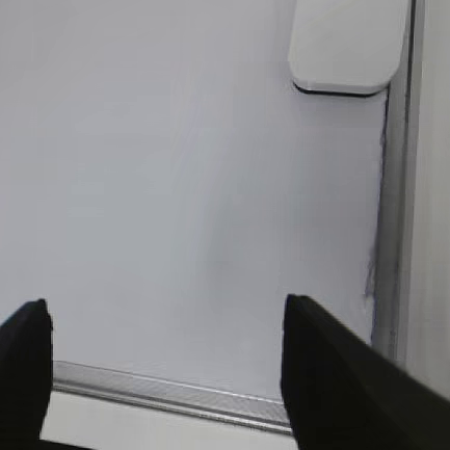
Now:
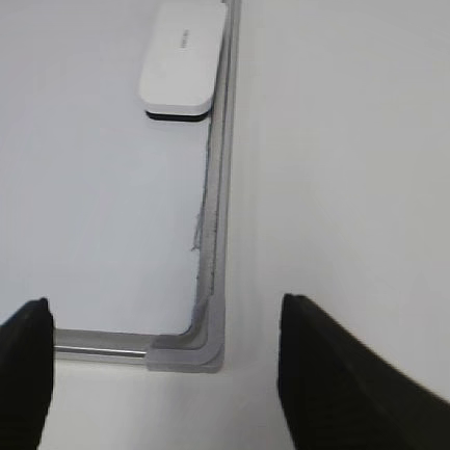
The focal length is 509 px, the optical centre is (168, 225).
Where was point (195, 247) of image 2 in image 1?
[369, 294]
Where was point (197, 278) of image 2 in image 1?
[372, 337]
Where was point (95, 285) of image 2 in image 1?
[242, 333]
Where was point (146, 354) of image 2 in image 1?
hidden
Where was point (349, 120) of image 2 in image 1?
out of view
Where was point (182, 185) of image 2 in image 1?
[348, 198]
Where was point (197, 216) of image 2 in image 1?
[370, 246]
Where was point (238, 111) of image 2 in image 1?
[427, 78]
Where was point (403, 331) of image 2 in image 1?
out of view
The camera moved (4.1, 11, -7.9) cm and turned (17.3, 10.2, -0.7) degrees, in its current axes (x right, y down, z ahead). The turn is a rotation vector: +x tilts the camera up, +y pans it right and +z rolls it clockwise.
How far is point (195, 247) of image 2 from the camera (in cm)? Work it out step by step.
Match in image 1: (369, 294)
Lens distortion: small
Corrected for the turn = (369, 294) rotated by (-17.3, -10.2, 0.7) degrees = (281, 456)
Disparity in y = 456 - 247 = 209 px
Pixels from centre = 456 - 225 = 231 px
Depth = (focal length · move down - pixels from centre · move ahead) / disparity = (509 · 11 - 231 · (-7.9)) / 209 = (5599 - (-1824.9)) / 209 = 7423.9 / 209 = 35.5 cm
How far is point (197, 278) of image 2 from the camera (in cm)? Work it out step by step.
Match in image 1: (372, 337)
Lens distortion: small
Corrected for the turn = (372, 337) rotated by (-17.3, -10.2, 0.7) degrees = (288, 506)
Disparity in y = 506 - 278 = 228 px
Pixels from centre = 506 - 225 = 281 px
Depth = (focal length · move down - pixels from centre · move ahead) / disparity = (509 · 11 - 281 · (-7.9)) / 228 = (5599 - (-2219.9)) / 228 = 7818.9 / 228 = 34.3 cm
